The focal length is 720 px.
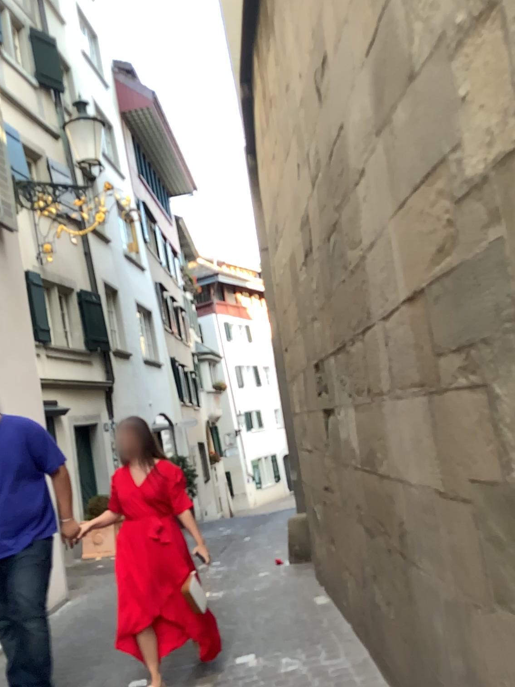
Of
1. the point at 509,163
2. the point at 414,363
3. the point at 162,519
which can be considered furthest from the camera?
the point at 162,519

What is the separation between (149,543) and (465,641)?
2.40 m

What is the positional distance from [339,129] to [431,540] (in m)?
1.65

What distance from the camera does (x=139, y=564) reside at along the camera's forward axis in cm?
412

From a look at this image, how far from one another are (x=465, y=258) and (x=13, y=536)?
3.06 m

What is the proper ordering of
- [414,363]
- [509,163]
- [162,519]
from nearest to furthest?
[509,163]
[414,363]
[162,519]

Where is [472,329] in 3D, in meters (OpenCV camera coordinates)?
(0.53, -0.03, 1.77)

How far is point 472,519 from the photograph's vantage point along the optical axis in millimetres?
1945

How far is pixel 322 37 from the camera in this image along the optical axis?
308 centimetres

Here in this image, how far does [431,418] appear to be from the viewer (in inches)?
85.8

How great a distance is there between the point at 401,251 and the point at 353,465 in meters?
1.62

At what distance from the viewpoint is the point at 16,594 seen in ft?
12.6

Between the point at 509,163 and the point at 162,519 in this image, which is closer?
the point at 509,163

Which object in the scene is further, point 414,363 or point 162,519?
point 162,519

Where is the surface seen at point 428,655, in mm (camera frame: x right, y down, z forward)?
(590, 1081, 2487)

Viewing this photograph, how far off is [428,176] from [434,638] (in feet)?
4.96

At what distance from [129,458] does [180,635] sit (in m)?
1.05

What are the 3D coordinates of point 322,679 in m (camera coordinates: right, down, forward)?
(0.32, 1.67, 3.57)

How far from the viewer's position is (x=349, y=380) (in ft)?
11.2

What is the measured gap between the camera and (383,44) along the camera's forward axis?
85.0 inches

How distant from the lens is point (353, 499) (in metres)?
3.73

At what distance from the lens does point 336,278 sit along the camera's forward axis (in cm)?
347
